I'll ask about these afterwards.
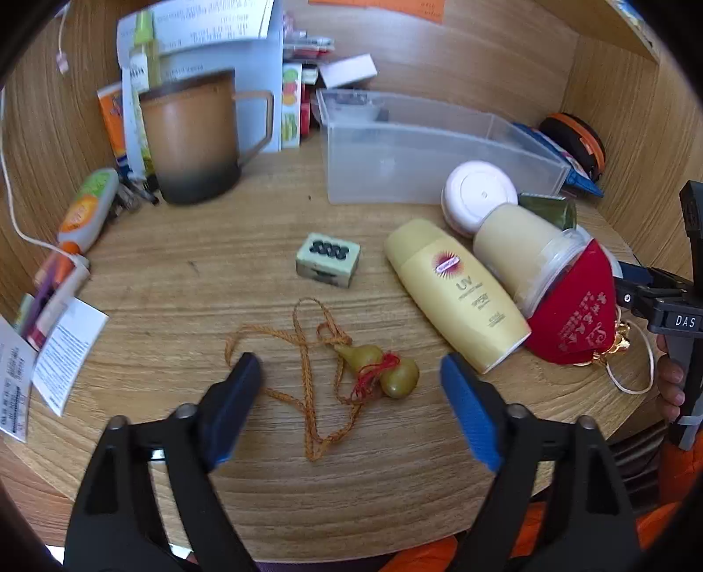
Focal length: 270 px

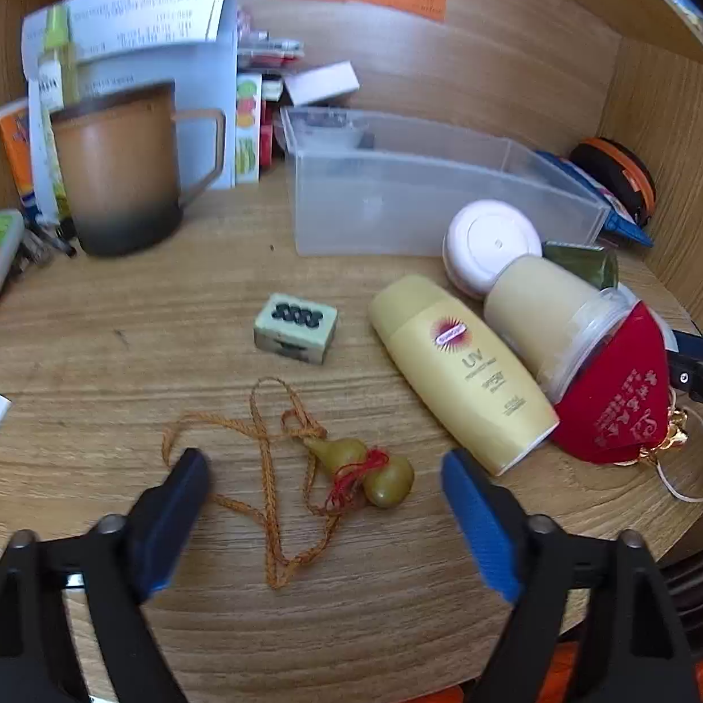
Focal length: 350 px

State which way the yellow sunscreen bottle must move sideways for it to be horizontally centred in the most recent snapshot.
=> left
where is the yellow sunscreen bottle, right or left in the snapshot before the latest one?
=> right
